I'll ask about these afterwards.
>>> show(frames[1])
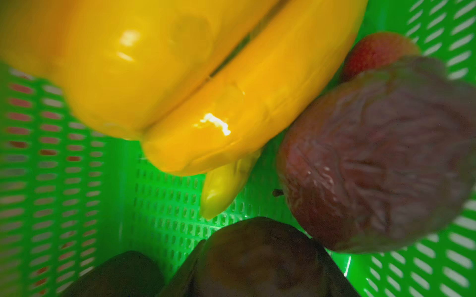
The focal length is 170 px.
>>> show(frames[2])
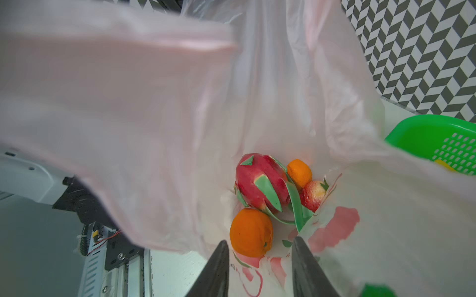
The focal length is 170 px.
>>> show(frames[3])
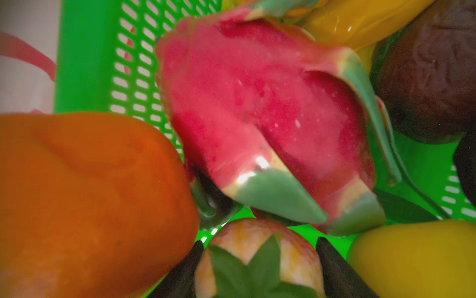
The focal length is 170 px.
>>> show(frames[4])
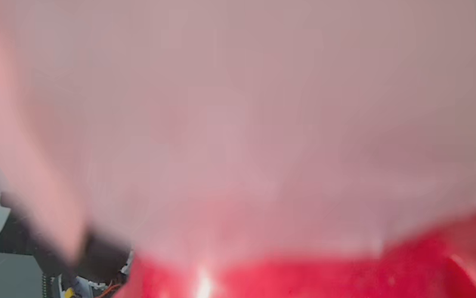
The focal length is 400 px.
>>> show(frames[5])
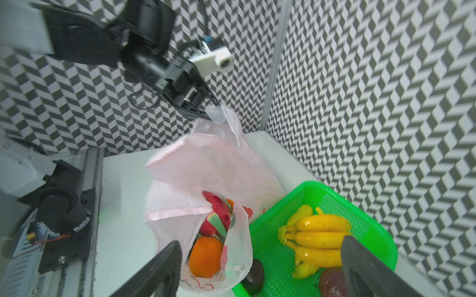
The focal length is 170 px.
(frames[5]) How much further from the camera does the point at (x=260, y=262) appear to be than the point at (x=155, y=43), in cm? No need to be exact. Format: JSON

{"result_cm": 11}

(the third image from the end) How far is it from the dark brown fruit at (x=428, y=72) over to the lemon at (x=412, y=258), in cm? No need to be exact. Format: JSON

{"result_cm": 8}

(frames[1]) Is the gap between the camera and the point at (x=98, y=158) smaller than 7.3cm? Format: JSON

{"result": false}

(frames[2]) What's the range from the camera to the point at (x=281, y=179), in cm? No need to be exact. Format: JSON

{"result_cm": 24}

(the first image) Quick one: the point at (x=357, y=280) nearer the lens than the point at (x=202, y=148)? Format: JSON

{"result": false}

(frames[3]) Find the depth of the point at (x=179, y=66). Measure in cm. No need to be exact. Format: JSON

{"result_cm": 7}

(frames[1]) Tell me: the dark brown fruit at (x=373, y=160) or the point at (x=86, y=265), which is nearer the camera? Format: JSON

{"result": "dark brown fruit at (x=373, y=160)"}

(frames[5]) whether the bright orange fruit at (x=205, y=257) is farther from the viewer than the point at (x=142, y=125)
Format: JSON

{"result": false}

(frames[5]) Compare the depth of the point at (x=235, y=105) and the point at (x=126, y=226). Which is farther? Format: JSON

{"result": "point at (x=235, y=105)"}

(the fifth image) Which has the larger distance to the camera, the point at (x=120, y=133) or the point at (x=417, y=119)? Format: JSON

{"result": "point at (x=120, y=133)"}

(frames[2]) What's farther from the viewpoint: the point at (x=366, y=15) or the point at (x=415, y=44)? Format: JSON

{"result": "point at (x=366, y=15)"}

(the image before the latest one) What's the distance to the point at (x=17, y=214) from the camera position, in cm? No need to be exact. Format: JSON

{"result_cm": 39}

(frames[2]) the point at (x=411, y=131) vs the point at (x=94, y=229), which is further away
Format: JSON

{"result": "point at (x=94, y=229)"}

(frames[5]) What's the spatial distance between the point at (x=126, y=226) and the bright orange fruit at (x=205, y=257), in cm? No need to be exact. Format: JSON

{"result_cm": 25}

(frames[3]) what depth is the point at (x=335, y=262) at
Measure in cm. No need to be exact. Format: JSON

{"result_cm": 7}

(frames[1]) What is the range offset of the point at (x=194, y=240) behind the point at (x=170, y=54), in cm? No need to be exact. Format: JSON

{"result_cm": 9}

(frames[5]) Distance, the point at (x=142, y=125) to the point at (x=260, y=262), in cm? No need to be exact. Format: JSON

{"result_cm": 63}

